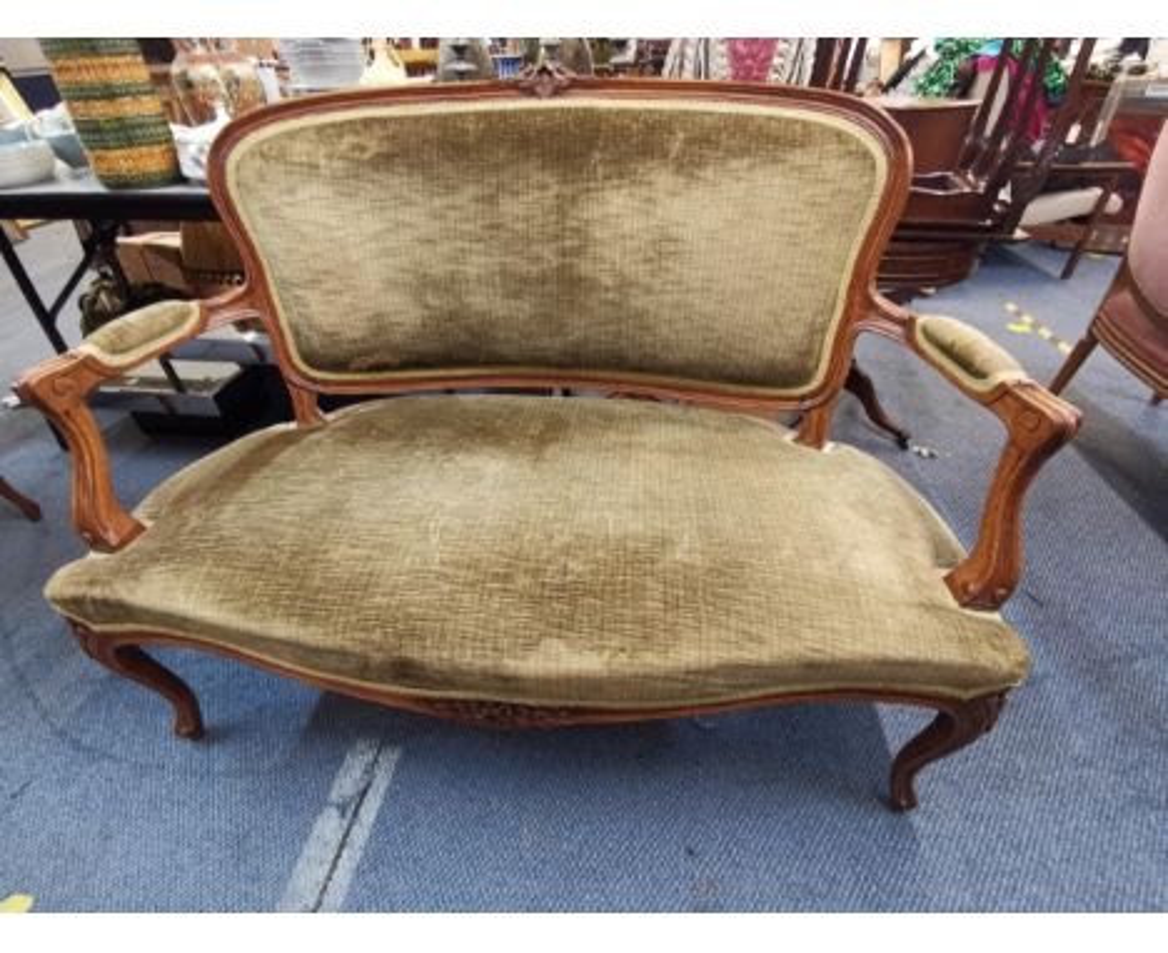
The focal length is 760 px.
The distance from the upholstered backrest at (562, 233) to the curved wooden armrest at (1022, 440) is 63.9 cm.
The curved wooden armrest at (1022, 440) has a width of 8.4 cm.
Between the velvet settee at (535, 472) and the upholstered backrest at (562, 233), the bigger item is the velvet settee.
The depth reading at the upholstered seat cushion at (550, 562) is 89.7 cm.
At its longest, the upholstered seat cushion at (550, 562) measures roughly 114.4 cm.
